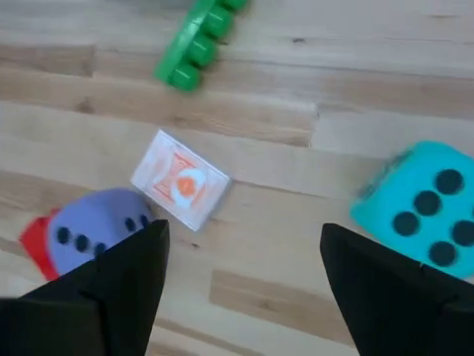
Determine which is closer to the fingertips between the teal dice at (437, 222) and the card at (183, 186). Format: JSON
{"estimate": "teal dice"}
